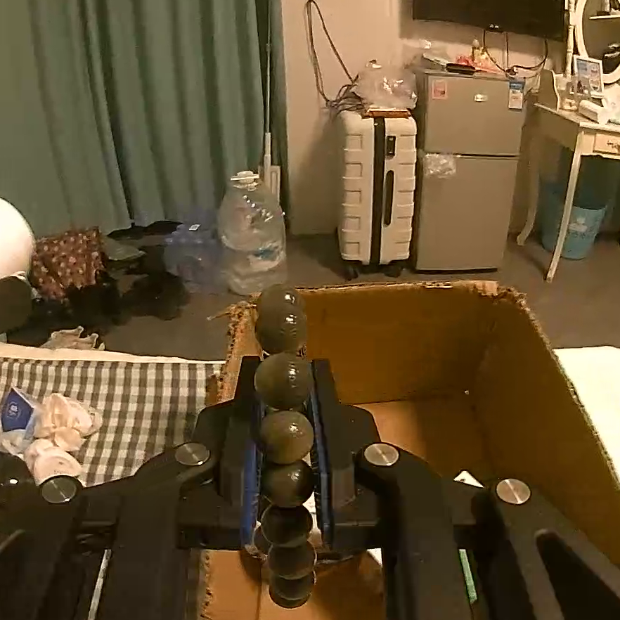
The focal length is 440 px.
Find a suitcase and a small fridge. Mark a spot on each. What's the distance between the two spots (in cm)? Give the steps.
Suitcase: pixel (380, 146), depth ≈ 145.7 cm
Small fridge: pixel (469, 117), depth ≈ 139.6 cm
Difference in the image plane ≈ 34.6 cm
Depth difference = 145.7 − 139.6 = 6.1 cm
Total distance = √(difference in the image plane² + depth difference²) = √(34.6² + 6.1²) = 35.1 cm
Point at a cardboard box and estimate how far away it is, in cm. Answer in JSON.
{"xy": [458, 377], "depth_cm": 38.2}
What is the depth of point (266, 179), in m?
1.949
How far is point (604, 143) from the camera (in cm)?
129.0
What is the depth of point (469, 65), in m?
1.398
